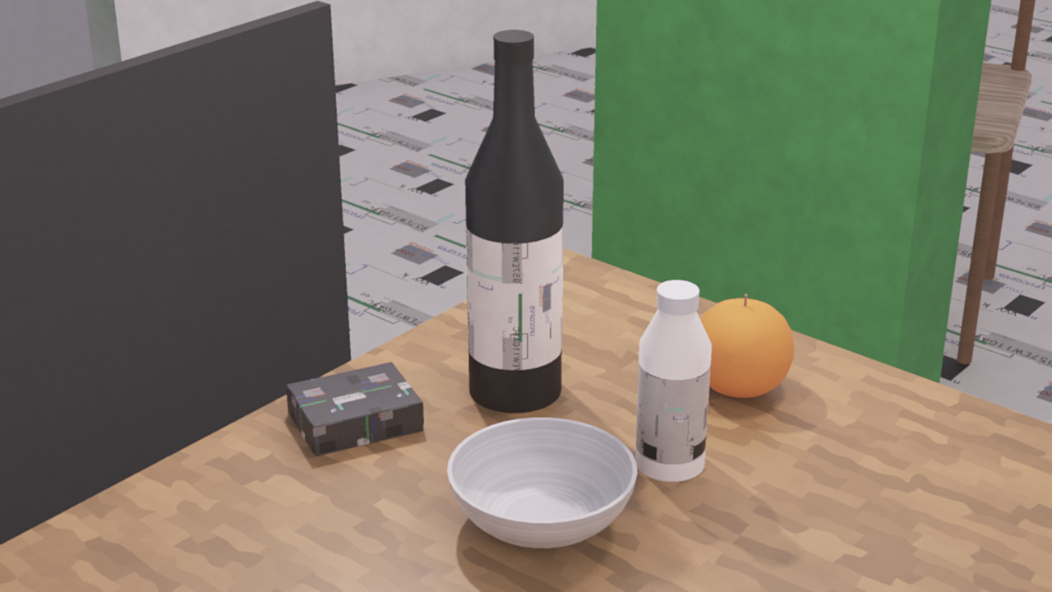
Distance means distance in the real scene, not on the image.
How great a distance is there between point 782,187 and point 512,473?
1.379 meters

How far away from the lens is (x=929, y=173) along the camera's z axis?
7.665ft

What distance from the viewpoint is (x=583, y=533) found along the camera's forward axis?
109.6 cm

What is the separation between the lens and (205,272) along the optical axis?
1.651 meters

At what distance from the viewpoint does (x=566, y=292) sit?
1.478 metres

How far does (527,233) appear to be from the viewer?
1219 millimetres

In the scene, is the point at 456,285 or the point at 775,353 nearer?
the point at 775,353

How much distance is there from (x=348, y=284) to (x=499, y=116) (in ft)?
7.212

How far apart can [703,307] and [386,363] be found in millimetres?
311

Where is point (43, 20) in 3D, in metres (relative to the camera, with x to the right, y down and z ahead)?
(-0.689, -0.393, 2.308)

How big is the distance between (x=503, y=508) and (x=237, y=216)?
617mm

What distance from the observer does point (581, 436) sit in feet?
3.910

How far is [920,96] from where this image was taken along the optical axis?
2264 millimetres

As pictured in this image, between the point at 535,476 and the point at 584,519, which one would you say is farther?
the point at 535,476

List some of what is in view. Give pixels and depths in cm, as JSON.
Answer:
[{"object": "bottle", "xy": [673, 387], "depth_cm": 116.7}]

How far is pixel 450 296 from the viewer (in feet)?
10.891

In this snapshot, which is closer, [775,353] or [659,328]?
[659,328]

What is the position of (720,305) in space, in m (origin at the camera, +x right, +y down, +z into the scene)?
(0.156, 0.008, 1.299)
